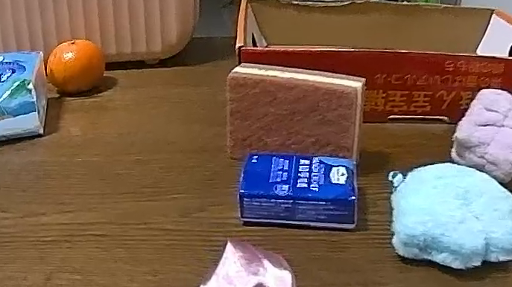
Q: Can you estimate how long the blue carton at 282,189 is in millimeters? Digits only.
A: 73
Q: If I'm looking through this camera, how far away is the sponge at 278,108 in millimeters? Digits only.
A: 401
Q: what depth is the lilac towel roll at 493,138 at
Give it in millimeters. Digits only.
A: 400
